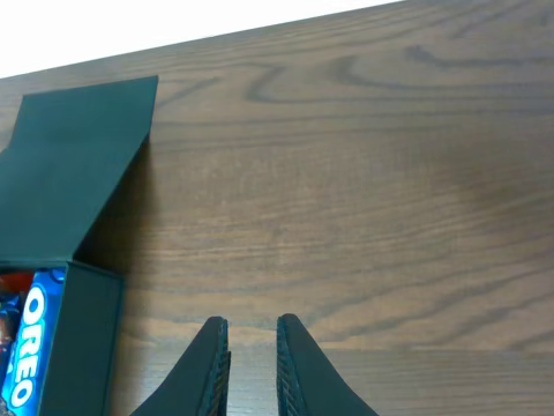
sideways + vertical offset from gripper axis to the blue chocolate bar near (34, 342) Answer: left 16.6 centimeters and down 14.5 centimeters
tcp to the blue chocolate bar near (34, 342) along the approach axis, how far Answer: about 14.6 centimeters
